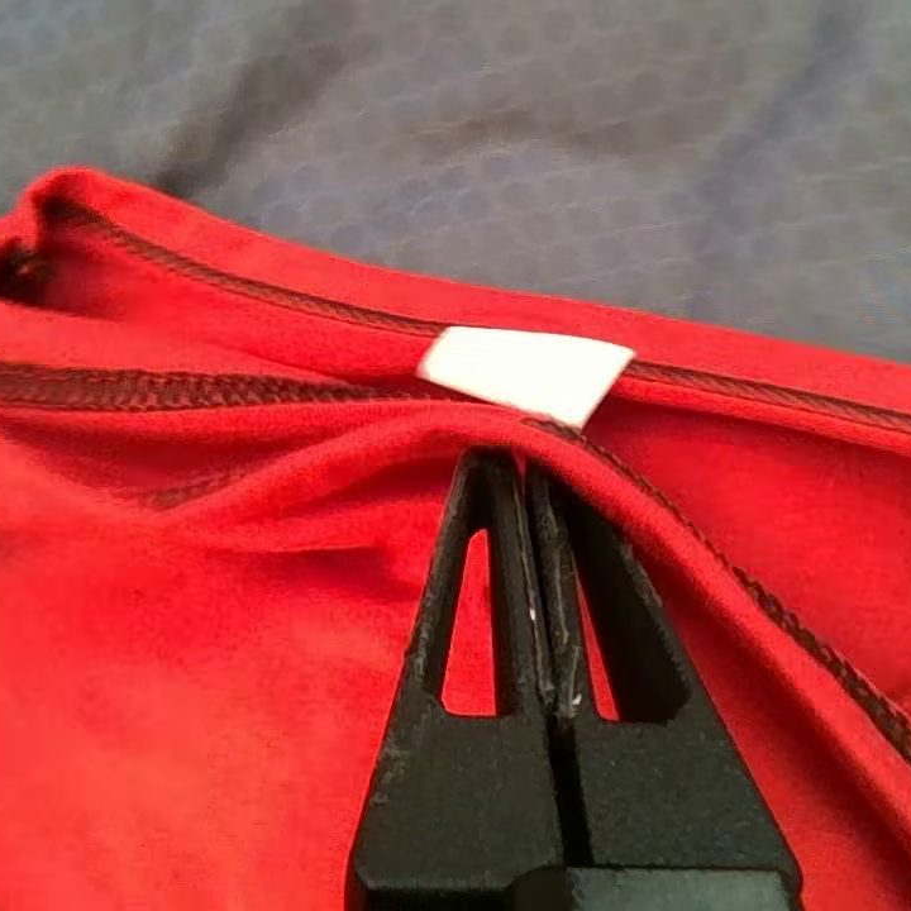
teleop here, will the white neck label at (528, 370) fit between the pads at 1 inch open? yes
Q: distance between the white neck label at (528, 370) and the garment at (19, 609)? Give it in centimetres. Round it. 9 centimetres
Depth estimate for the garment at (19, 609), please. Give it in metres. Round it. 0.13 metres
